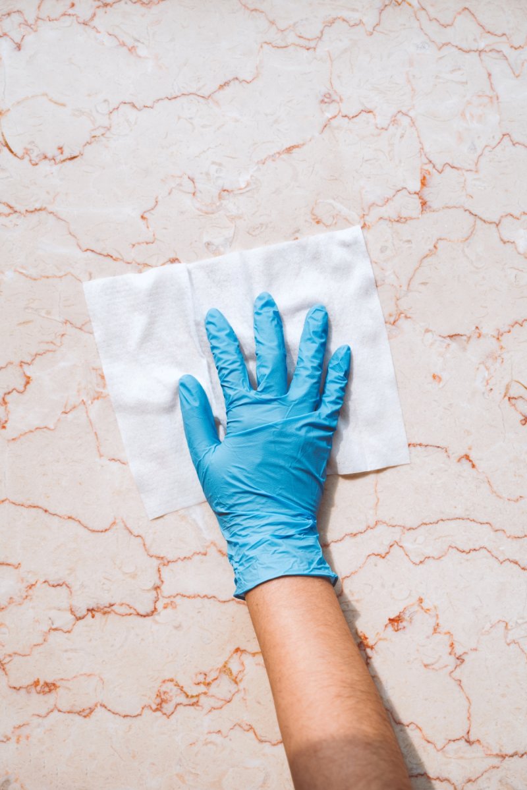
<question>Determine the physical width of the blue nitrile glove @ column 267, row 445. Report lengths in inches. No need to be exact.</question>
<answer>Close to 4 inches.</answer>
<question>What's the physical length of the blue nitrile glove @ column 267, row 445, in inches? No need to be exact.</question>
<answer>9 inches, roughly.</answer>
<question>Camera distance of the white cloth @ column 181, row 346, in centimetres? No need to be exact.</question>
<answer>It's about 61 centimetres away.</answer>
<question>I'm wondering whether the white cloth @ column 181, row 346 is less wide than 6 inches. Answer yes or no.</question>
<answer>No.</answer>
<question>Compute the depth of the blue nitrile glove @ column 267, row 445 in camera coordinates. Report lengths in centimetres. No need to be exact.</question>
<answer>Close to 59 centimetres.</answer>
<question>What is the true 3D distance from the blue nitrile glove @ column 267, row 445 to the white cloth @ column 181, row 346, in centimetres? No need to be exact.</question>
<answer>They're about 11 centimetres apart.</answer>
